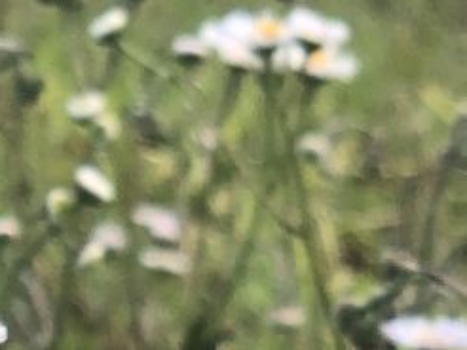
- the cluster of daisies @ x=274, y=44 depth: 458 millimetres
